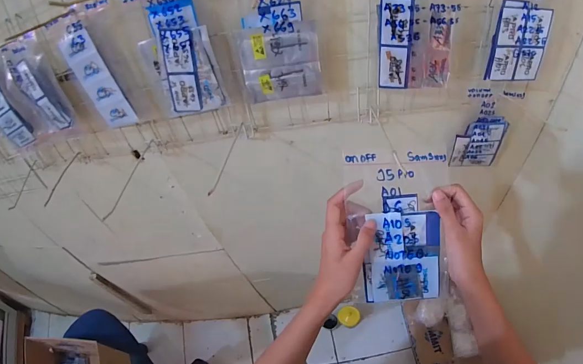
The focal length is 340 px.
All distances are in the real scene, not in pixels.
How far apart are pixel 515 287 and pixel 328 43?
32.23 inches

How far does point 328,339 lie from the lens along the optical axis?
49.19 inches

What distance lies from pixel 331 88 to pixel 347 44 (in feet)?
0.262

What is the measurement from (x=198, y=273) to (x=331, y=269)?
71.9 centimetres

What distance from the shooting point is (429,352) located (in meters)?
1.012

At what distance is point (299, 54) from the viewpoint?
40.7 centimetres

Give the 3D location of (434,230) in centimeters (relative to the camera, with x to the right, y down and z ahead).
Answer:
(16.4, 6.1, 37.2)

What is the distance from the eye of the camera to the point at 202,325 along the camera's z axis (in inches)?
53.12

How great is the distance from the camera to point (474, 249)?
334 millimetres

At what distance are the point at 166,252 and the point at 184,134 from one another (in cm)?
44.6

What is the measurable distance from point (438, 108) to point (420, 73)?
11.7 centimetres

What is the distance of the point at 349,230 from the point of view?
0.400 metres

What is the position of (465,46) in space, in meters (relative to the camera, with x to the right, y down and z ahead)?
(0.251, -0.198, 0.423)

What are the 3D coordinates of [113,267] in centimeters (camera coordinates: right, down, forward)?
(-54.5, 26.8, 90.4)

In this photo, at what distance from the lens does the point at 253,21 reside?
1.219 feet

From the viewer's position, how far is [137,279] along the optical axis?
0.987 metres

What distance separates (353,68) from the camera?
0.457m

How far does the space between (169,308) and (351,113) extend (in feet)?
3.632
